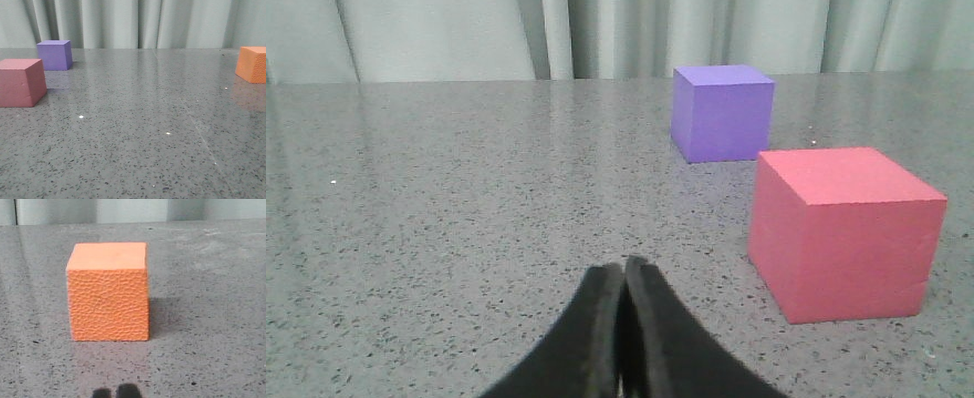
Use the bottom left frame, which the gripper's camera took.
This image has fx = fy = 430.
For my lab report, what is the width of the orange block at 109,290?
Answer: about 5.9cm
distance camera the orange block at 109,290
Answer: about 31.0cm
